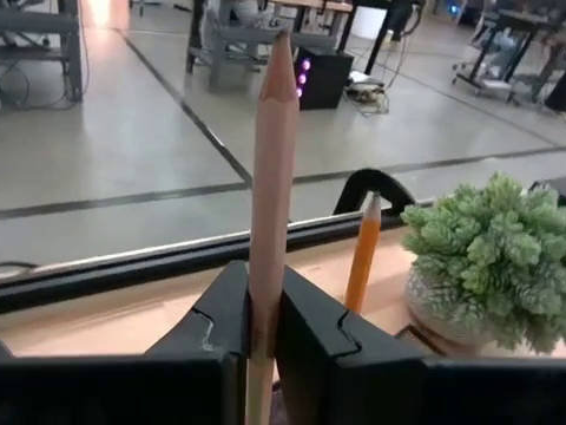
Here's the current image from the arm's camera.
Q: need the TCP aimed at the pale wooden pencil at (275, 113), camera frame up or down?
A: up
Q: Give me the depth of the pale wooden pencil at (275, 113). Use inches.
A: 2.8
